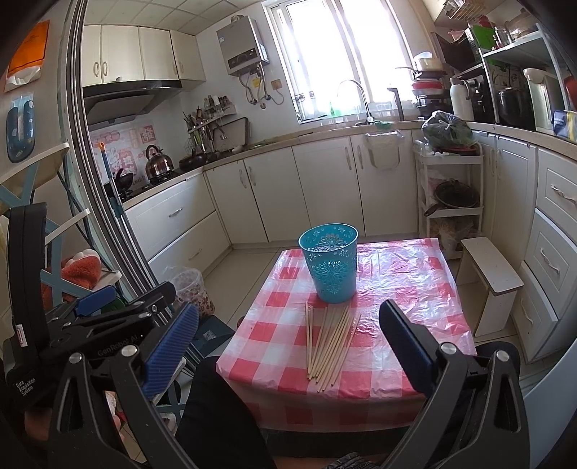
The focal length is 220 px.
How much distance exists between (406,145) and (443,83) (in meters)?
0.639

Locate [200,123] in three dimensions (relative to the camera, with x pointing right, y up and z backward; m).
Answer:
(-0.851, 1.142, -1.804)

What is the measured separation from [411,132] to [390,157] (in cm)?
23.0

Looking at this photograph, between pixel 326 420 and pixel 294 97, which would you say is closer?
pixel 326 420

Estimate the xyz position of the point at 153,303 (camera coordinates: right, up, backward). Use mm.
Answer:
(-95, -44, -131)

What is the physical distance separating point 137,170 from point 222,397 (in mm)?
1904

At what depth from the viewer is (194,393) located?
360 millimetres

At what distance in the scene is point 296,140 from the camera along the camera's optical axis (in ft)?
4.173

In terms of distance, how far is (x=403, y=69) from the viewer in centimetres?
119.0

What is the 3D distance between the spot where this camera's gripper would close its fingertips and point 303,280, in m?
0.505

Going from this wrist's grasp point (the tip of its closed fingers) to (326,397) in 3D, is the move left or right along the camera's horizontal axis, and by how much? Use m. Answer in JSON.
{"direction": "right", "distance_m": 0.063}

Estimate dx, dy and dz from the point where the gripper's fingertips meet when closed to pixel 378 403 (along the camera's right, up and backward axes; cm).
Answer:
(14.9, -23.5, -14.7)

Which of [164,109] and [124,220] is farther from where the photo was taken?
[164,109]

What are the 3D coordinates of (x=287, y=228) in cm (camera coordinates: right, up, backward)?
(-0.5, 9.7, -162.9)

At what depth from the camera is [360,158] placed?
1.195 m

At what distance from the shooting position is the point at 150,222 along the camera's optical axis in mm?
1156

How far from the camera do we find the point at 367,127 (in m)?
1.083

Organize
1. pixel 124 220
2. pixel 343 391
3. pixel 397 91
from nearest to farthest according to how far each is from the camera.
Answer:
pixel 343 391
pixel 124 220
pixel 397 91

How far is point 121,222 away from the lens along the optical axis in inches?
26.97

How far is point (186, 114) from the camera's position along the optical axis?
184.3 cm

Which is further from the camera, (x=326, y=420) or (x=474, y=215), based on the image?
(x=474, y=215)

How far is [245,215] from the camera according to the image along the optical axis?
1692 mm

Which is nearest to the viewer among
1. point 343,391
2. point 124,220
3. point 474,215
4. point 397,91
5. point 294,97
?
point 343,391

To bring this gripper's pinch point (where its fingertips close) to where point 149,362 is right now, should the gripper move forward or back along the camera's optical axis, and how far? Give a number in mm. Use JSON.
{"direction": "back", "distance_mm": 67}

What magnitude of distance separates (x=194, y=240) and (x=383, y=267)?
4.371 ft

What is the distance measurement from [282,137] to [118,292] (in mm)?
1695

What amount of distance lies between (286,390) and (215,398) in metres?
0.157
